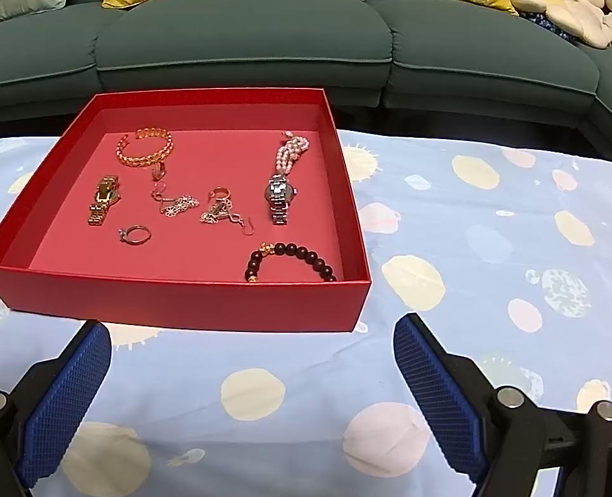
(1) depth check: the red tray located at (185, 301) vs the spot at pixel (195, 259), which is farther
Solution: The spot at pixel (195, 259)
